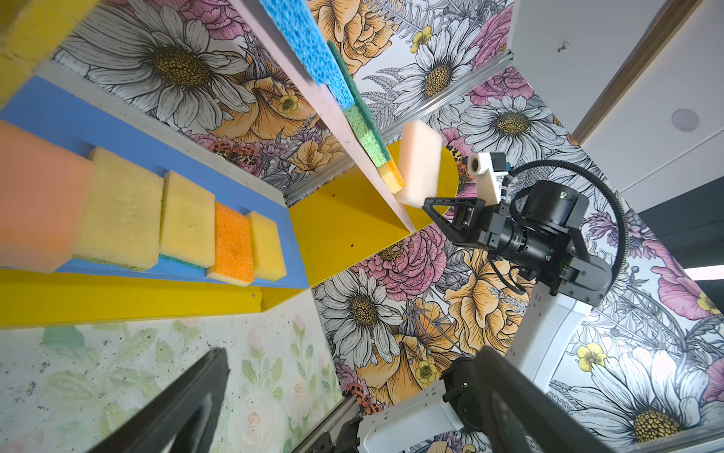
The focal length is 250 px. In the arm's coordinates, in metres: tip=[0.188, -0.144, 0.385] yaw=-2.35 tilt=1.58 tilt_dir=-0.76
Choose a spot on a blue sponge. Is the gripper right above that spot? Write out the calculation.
Blue sponge: at (318, 63)
Where the gripper would land: below the image
Offset right in the image ≈ -0.093 m
Offset up in the image ≈ 0.105 m
Image right, in the arm's axes = (cos(yaw), sin(yaw)) = (cos(-2.35), sin(-2.35)) = (-0.703, -0.711)
Image up, in the arm's axes = (-sin(yaw), cos(yaw)) = (0.711, -0.703)
Move = offset right × image right + offset up × image up = -0.093 × (-0.703, -0.711) + 0.105 × (0.711, -0.703) = (0.140, -0.008) m
New position = tip + move = (0.188, -0.144) + (0.140, -0.008) = (0.328, -0.152) m
Distance to move = √(0.140² + (-0.008)²) = 0.140 m
Lined up (within 0.02 m)? 0.140 ≥ 0.02, so no
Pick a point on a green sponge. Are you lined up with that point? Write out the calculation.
Green sponge: at (358, 114)
Where the gripper would land: below the image
Offset right in the image ≈ -0.053 m
Offset up in the image ≈ 0.191 m
Image right, in the arm's axes = (cos(yaw), sin(yaw)) = (cos(-2.35), sin(-2.35)) = (-0.703, -0.711)
Image up, in the arm's axes = (-sin(yaw), cos(yaw)) = (0.711, -0.703)
Move = offset right × image right + offset up × image up = -0.053 × (-0.703, -0.711) + 0.191 × (0.711, -0.703) = (0.173, -0.097) m
New position = tip + move = (0.188, -0.144) + (0.173, -0.097) = (0.361, -0.241) m
Distance to move = √(0.173² + (-0.097)²) = 0.198 m
Lined up (within 0.02 m)? 0.198 ≥ 0.02, so no
